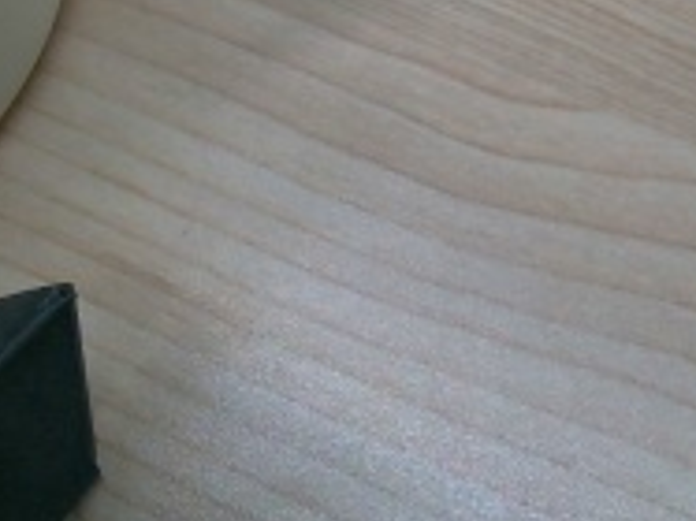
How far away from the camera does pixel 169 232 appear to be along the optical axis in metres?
0.119

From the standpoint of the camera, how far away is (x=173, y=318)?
0.113 m

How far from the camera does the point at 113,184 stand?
0.123m

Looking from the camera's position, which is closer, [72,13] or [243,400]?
[243,400]

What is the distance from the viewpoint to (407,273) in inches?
4.46

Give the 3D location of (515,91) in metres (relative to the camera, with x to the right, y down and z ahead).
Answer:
(0.026, -0.026, 0.124)

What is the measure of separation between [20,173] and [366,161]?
5.2cm

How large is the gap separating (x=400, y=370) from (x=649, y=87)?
2.33 inches

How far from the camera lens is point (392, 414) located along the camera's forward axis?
0.345ft

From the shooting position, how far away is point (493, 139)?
12.1 cm

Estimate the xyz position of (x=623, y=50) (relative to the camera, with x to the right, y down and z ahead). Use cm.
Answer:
(4.4, -3.3, 12.5)

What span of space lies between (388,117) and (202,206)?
0.031 metres

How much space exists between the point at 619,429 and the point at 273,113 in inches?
2.70

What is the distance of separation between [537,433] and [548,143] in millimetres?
44

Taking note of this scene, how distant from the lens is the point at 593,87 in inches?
4.84

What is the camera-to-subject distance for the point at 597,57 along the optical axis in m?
0.125

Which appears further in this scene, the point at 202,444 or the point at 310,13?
the point at 310,13

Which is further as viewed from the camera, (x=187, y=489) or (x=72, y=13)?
(x=72, y=13)

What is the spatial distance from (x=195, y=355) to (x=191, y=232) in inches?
0.74

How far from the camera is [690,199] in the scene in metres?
0.114

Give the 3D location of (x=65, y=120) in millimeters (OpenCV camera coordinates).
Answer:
(-44, -22, 128)
